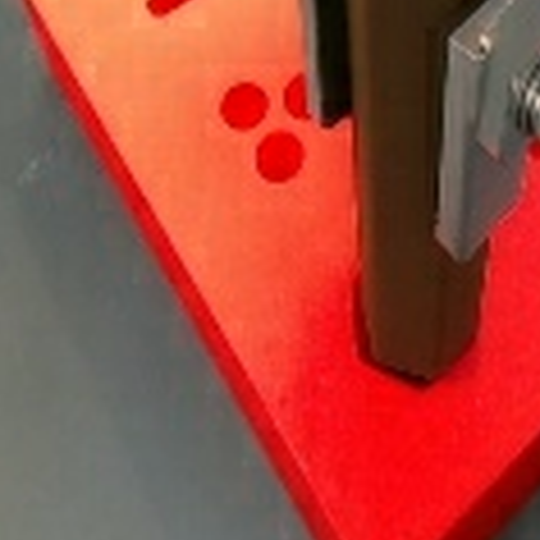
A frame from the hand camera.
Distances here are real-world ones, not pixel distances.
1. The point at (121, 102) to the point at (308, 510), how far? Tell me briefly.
Approximately 11.4 cm.
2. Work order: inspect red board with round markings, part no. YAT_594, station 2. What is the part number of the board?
The part number is YAT_594.
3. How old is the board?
Can't tell from the photo
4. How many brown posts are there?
One
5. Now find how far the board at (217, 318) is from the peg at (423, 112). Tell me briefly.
Estimated: 8.5 cm.
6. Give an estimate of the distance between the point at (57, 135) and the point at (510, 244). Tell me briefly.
Roughly 19.2 cm in a straight line.
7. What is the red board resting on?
The red board is resting on a grey surface.
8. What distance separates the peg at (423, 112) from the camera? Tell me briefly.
13.4 cm, roughly.
